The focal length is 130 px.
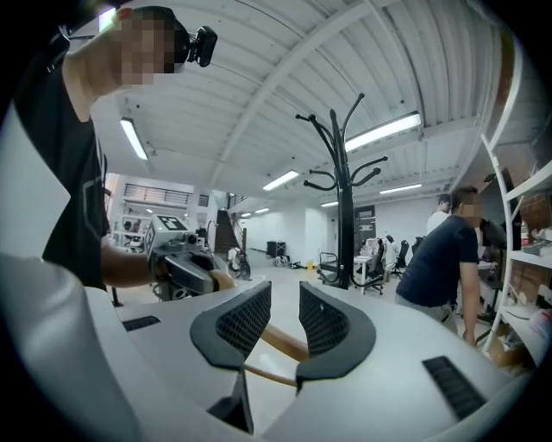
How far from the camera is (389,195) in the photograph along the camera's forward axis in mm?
3969

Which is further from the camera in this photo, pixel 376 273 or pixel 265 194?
pixel 265 194

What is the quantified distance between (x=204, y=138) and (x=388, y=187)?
16.035 feet

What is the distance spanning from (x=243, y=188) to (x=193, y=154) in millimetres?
1985

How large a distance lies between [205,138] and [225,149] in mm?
458

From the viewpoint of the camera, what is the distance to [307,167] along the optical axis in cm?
308.6

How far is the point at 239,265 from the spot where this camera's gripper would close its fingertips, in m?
3.596

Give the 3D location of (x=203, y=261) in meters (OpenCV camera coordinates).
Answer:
(-0.136, 0.073, 0.204)

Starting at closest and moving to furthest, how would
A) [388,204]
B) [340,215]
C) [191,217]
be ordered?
[340,215] → [191,217] → [388,204]

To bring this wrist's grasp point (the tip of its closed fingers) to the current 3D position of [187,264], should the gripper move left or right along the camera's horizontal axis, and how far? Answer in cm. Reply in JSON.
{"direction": "left", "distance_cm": 12.8}

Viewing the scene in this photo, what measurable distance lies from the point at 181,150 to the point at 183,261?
3.352 meters

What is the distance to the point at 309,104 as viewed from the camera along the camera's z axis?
137.9 centimetres

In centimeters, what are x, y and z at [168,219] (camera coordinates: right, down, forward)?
(-23.2, 0.0, 21.9)

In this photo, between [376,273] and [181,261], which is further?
[376,273]

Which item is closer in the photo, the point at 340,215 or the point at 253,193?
the point at 340,215

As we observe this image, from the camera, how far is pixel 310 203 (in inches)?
189.48

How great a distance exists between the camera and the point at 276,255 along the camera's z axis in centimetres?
522.3

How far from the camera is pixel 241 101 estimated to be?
53.22 inches

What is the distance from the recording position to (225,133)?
1957mm

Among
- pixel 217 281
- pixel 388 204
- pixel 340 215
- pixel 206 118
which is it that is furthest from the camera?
pixel 388 204

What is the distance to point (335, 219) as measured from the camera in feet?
16.787

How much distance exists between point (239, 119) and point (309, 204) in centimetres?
368.4

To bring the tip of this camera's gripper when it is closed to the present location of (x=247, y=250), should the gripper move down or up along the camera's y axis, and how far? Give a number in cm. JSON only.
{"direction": "down", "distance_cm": 126.4}

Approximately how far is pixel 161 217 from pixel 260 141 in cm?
247.5

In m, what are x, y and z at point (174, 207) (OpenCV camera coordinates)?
(-3.394, -0.383, 3.463)

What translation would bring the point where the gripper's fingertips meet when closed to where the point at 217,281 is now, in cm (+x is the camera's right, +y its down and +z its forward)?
(-7.8, 3.0, 4.8)

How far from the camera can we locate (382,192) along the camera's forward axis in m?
3.136
